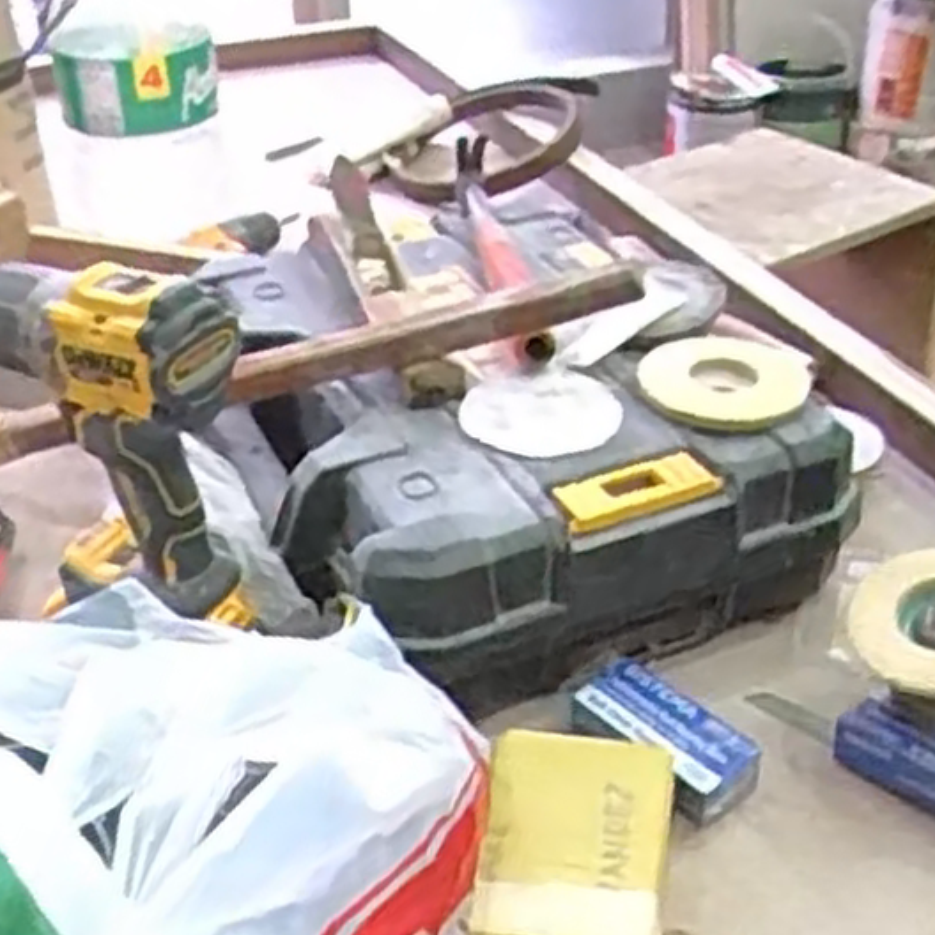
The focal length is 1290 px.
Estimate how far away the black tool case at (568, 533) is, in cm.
76.8
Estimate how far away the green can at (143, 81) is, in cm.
125.4
